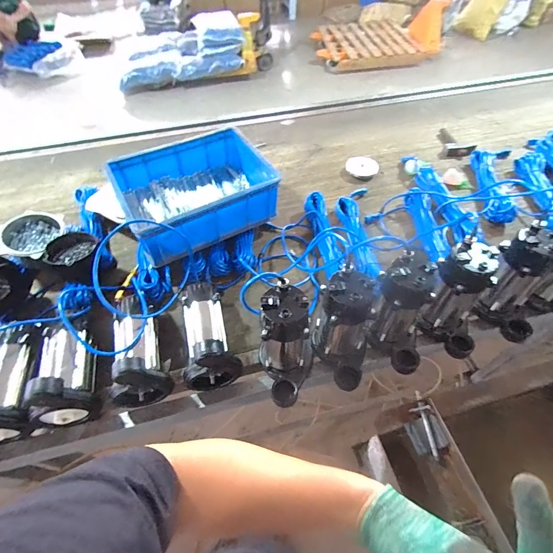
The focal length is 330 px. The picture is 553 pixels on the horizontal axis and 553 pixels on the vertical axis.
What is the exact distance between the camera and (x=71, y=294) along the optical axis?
0.784 m

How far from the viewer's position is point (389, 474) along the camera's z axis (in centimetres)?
62.9

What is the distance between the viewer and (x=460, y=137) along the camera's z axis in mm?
1359

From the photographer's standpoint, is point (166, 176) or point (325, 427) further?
point (325, 427)

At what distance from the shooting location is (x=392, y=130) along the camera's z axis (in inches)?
52.88

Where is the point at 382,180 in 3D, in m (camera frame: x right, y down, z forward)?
(0.378, -0.343, 1.163)

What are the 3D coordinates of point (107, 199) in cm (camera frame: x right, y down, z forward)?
(-53.3, -24.4, 103.2)

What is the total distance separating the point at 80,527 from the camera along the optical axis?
22.0 cm

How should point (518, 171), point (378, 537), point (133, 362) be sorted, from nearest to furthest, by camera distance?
point (378, 537) < point (133, 362) < point (518, 171)

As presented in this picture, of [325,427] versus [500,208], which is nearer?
[500,208]

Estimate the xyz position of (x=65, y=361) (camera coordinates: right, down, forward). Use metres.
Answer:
(-0.453, 0.182, 0.700)

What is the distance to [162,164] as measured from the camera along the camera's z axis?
3.201ft

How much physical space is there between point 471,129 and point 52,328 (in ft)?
5.478

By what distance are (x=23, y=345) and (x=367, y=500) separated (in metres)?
0.766

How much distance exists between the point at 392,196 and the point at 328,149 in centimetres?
35.5

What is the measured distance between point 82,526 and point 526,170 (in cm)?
144.1

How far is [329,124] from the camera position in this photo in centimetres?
137.7

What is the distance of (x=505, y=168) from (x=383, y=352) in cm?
92.0

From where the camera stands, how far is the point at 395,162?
123.2cm

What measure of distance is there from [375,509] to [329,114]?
4.623 ft

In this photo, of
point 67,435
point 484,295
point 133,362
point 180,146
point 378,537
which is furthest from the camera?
point 180,146

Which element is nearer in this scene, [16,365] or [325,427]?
[16,365]

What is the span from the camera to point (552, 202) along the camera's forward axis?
101.1 cm
